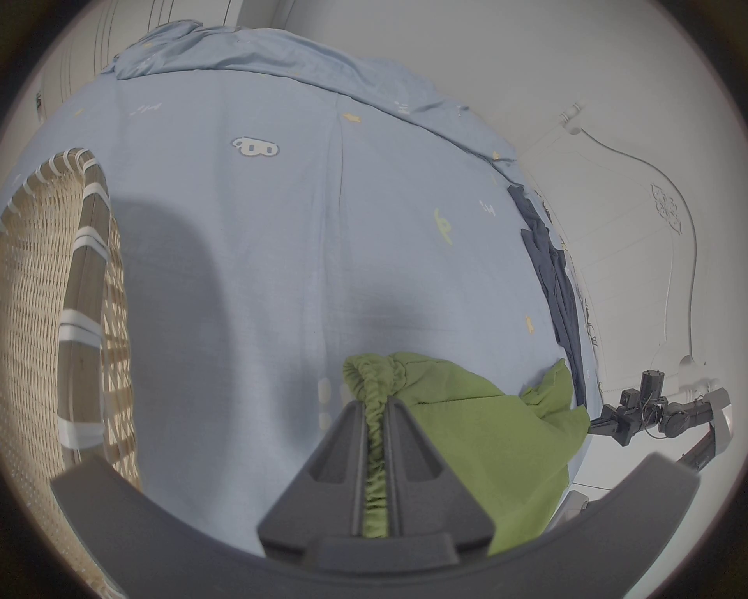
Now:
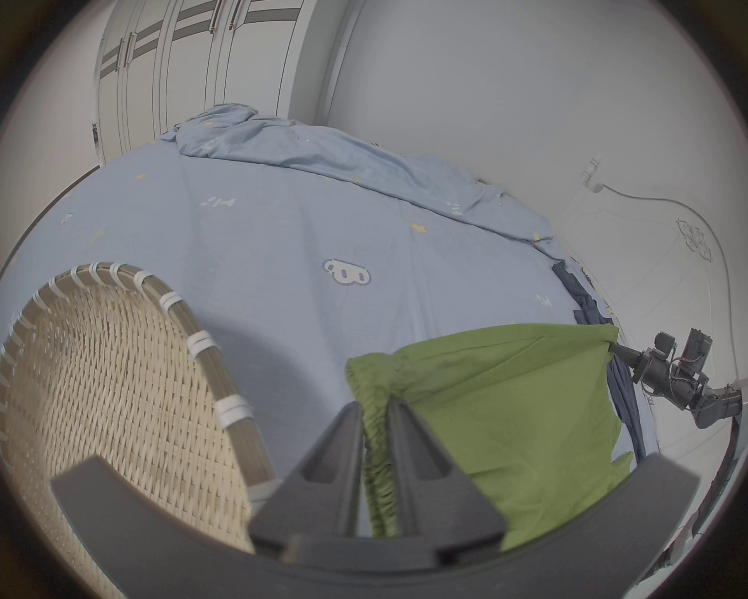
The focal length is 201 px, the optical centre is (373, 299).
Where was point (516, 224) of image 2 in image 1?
[474, 138]
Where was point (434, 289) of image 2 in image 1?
[351, 166]
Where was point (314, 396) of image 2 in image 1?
[197, 245]
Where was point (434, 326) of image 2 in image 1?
[340, 194]
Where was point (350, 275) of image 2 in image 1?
[258, 148]
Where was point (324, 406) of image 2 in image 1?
[205, 253]
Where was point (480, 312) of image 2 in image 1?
[401, 194]
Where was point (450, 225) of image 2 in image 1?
[393, 122]
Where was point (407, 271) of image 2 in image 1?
[323, 148]
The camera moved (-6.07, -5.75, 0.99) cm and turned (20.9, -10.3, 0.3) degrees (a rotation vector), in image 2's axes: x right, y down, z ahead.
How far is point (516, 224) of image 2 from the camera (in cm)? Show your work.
Same point in image 1: (474, 138)
Lens distortion: too large to triangulate
Depth by eye ~ 51.7 cm
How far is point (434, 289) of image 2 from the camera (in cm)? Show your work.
Same point in image 1: (351, 166)
Lens distortion: too large to triangulate
Depth by eye ~ 24.3 cm
